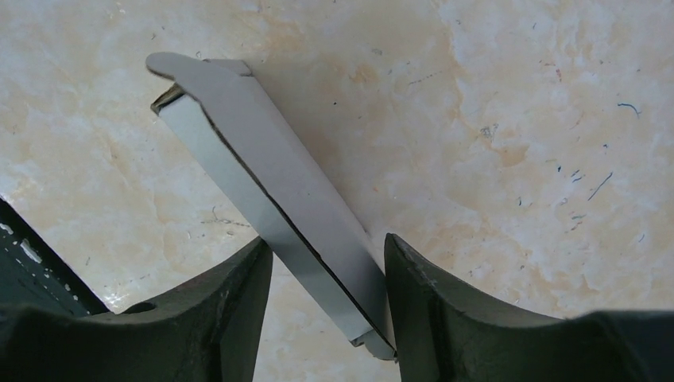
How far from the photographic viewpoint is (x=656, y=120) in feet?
0.762

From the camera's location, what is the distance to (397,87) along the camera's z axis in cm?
19.9

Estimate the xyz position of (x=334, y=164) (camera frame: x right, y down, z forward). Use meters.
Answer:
(-0.002, -0.017, 0.208)

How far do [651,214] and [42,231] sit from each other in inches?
16.24

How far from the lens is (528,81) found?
8.26 inches

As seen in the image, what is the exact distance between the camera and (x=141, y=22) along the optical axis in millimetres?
170

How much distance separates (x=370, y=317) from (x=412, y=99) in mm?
133

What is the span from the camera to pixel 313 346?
0.818 feet

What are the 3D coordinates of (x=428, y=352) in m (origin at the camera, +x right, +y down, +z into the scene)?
(0.021, 0.036, 0.078)

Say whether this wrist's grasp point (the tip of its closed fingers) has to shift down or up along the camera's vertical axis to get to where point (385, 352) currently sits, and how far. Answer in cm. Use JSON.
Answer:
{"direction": "down", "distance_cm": 3.8}

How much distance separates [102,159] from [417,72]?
184 mm

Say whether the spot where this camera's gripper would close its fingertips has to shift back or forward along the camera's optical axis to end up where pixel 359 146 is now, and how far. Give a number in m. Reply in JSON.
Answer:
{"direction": "forward", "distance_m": 0.058}

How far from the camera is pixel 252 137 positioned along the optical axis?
117 mm

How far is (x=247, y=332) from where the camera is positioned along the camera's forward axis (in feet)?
0.339

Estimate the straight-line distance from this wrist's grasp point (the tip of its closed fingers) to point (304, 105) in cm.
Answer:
8.5

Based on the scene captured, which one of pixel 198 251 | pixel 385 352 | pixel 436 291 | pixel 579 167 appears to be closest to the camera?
pixel 436 291

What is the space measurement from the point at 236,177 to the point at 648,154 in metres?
0.285

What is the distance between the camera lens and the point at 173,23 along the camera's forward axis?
0.173 m

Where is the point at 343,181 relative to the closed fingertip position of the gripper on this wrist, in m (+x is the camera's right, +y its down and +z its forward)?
(0.008, -0.028, 0.063)

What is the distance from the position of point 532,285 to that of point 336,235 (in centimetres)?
21.0

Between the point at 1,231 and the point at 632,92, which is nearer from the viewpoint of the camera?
the point at 1,231

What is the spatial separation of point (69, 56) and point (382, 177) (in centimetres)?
17.9

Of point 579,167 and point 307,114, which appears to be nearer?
point 307,114

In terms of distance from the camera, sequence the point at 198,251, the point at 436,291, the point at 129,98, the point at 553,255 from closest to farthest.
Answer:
1. the point at 436,291
2. the point at 129,98
3. the point at 198,251
4. the point at 553,255

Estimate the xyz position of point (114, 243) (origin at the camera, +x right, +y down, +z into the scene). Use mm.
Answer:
(-133, 30, 204)

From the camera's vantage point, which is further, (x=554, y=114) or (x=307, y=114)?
(x=554, y=114)

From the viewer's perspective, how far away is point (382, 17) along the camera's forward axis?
0.610ft
